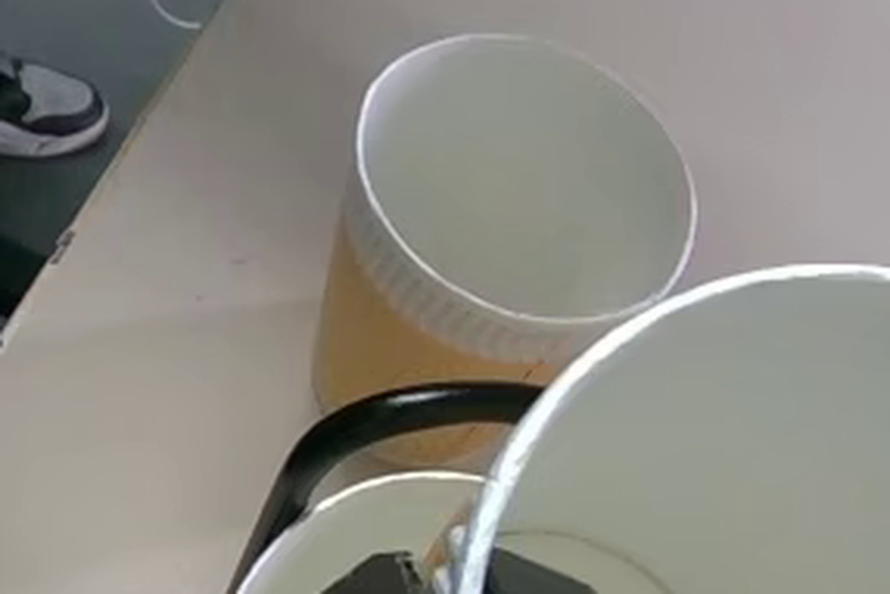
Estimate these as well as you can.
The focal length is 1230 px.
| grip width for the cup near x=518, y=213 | 2.9 inches. |
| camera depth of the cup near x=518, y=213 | 10.9 inches. |
